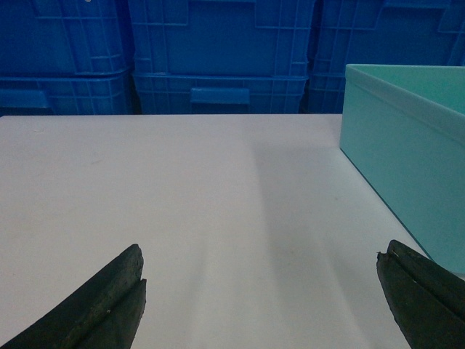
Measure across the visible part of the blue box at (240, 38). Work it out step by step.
Actual size ≈ 28.3 cm
Opposite edges: (134, 38), (308, 38)
Size in the image = 308 - 134 = 174 px
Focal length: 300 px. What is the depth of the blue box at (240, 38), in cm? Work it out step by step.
Distance from the camera = focal length × actual size / size in the image = 300 × 28.3 / 174 = 48.8 cm
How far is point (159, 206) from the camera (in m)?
0.27
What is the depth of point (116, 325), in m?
0.08
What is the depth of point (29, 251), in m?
0.22
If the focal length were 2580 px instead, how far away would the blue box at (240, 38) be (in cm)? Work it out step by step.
Distance from the camera = focal length × actual size / size in the image = 2580 × 28.3 / 174 = 419.6 cm
